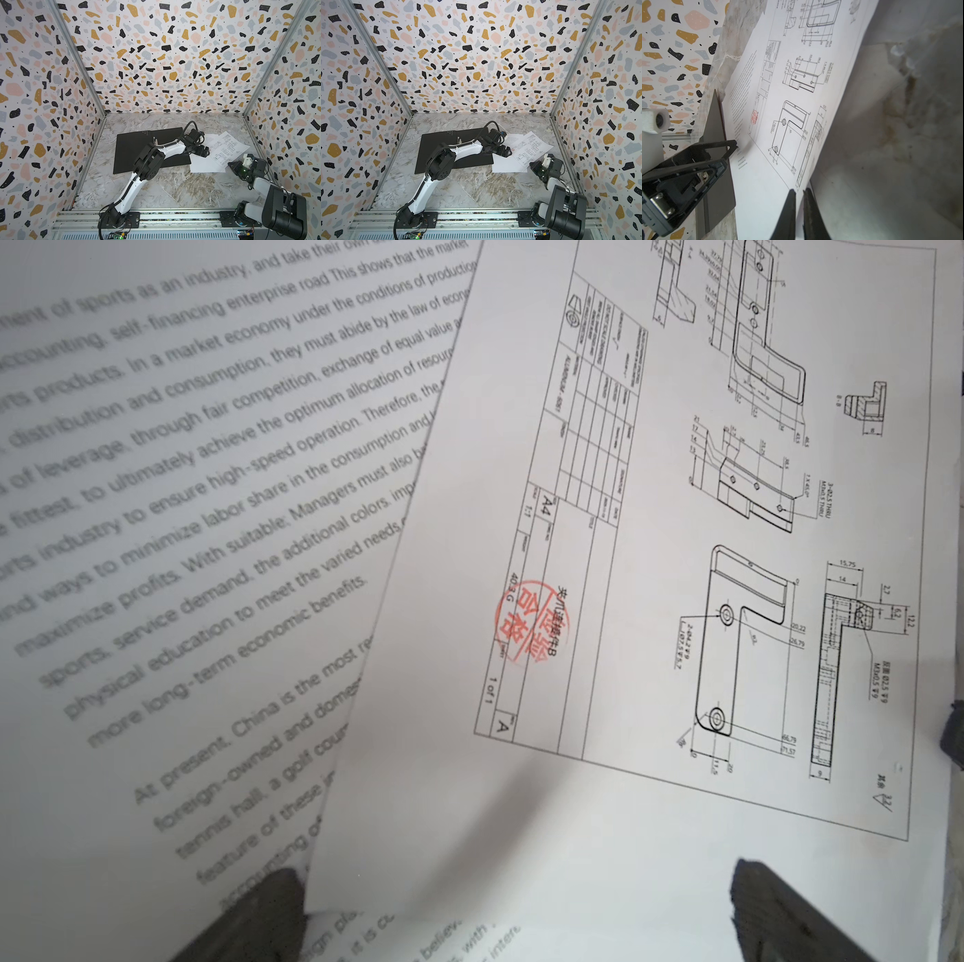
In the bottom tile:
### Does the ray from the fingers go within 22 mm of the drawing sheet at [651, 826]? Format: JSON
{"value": false}

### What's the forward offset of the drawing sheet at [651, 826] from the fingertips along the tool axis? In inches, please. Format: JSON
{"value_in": 1.5}

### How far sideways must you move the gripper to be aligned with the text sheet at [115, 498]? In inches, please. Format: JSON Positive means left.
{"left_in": 2.9}

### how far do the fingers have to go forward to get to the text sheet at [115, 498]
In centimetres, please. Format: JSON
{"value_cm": 2.9}

